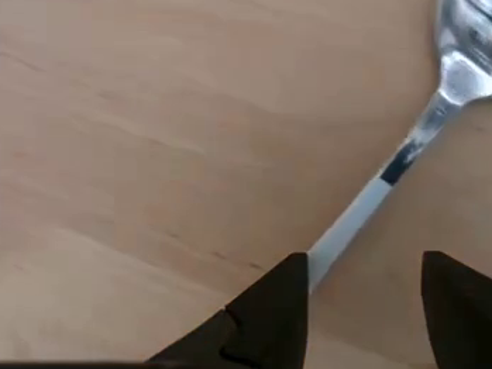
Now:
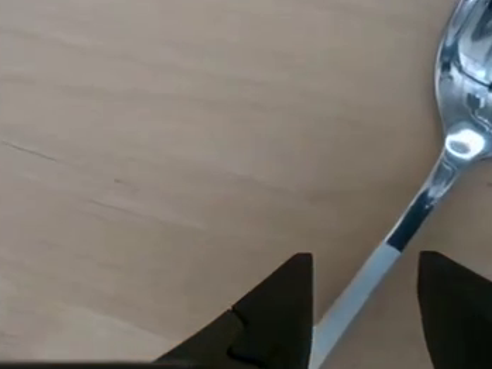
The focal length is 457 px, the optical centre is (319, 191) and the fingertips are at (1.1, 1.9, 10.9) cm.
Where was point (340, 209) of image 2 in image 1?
[335, 141]
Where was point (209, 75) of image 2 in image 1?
out of view
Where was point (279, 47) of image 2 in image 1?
out of view
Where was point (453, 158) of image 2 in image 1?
[445, 100]
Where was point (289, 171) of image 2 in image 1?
[286, 98]
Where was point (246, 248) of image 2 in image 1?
[239, 176]
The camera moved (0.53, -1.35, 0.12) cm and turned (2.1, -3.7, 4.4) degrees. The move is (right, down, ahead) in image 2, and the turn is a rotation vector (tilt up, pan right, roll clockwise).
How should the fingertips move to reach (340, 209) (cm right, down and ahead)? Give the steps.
Match in image 1: (335, 141)
Lens distortion: small
Corrected for the turn = (335, 141) rotated by (-2.1, 3.7, -4.4) degrees = (361, 155)
Shift in y = 155 - 209 = -54 px
Pixels from centre = 155 - 191 = -36 px
Depth = (focal length * move down - pixels from centre * move ahead) / shift = (457 * (-1.35) - (-36) * 0.12) / (-54) = (-616.95 - (-4.32)) / (-54) = -612.63 / (-54) = 11.3 cm
Right of the camera = (x - centre x) * depth / focal length = (340 - 319) * 11.3 / 457 = 0.5 cm
Down from the camera = (y - centre y) * depth / focal length = (209 - 191) * 11.3 / 457 = 0.4 cm
Offset = (right, down, depth) - fingertips = (0.5, 0.4, 11.3) - (1.1, 1.9, 10.9) = (-0.6, -1.5, 0.4) cm
Is that point where the fingertips would close? maybe
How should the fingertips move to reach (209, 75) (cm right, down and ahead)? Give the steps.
Match in image 1: out of view, so can't triangulate
Depth by eye: about 11.9 cm
Right of the camera = (x - centre x) * depth / focal length = (209 - 319) * 11.9 / 457 = -2.9 cm
Down from the camera = (y - centre y) * depth / focal length = (75 - 191) * 11.9 / 457 = -3.0 cm
Offset = (right, down, depth) - fingertips = (-2.9, -3.0, 11.9) - (1.1, 1.9, 10.9) = (-4.0, -4.9, 1.0) cm
Is that point where the fingertips would close? no
